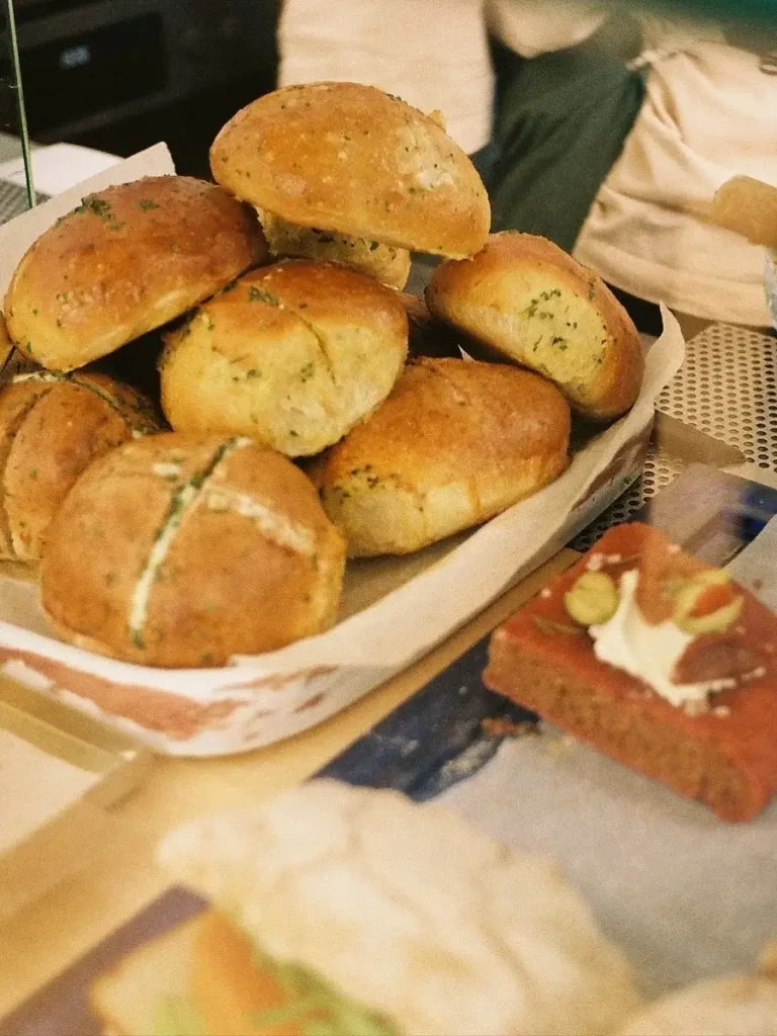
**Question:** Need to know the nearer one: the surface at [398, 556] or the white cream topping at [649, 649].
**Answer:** white cream topping at [649, 649]

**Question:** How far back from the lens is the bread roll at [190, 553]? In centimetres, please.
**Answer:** 56.7

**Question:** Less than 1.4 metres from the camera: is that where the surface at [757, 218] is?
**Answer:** yes

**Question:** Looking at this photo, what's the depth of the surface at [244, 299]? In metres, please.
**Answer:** 0.655

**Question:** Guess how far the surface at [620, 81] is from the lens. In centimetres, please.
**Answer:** 57.1

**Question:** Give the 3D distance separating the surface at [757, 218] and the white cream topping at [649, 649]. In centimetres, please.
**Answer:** 17.1

